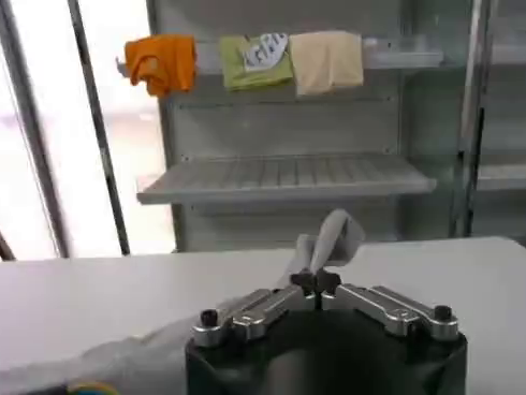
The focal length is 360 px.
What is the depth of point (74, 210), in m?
1.737
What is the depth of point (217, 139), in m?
1.395
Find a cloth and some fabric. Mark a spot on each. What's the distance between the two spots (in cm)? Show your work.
Cloth: pixel (159, 55), depth ≈ 93.3 cm
Fabric: pixel (254, 58), depth ≈ 95.4 cm
Gap across the image ≈ 25.0 cm
Depth gap = 95.4 − 93.3 = 2.1 cm
Distance = √(gap across the image² + depth gap²) = √(25.0² + 2.1²) = 25.1 cm
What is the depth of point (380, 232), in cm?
149.9
